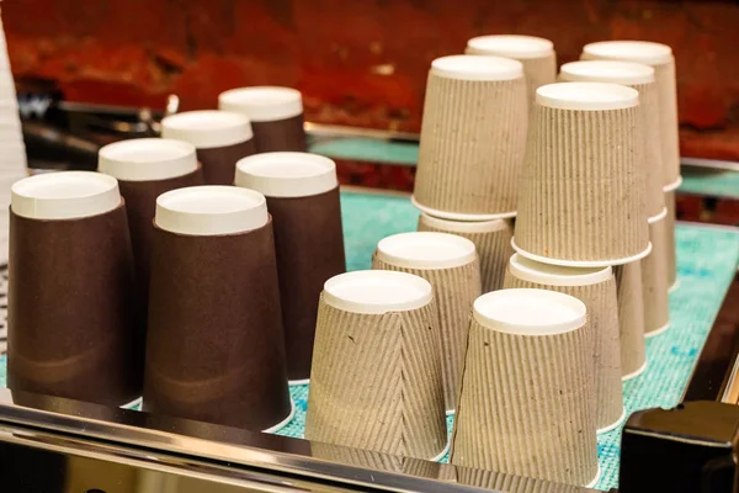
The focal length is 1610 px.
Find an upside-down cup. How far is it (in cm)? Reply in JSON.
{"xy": [216, 312], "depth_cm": 84.5}
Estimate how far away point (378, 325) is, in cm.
79.8
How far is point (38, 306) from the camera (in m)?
0.879
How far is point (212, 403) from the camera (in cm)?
85.6
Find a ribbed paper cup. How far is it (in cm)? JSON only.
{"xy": [527, 391], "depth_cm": 77.9}
